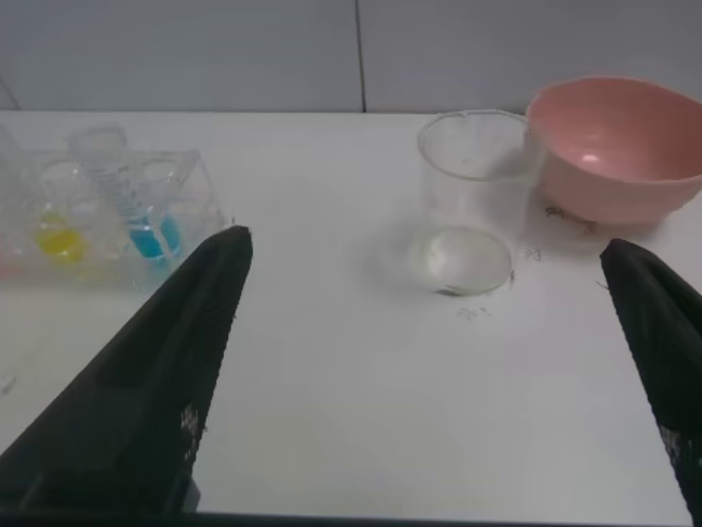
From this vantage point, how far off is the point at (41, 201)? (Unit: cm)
about 36.6 centimeters
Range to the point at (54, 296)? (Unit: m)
about 0.371 meters
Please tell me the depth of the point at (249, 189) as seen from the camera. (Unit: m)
about 0.441 meters
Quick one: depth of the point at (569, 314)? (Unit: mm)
about 320 millimeters
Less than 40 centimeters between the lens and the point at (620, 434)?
yes
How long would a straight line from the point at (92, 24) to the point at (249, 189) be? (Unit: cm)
about 23.6 centimeters
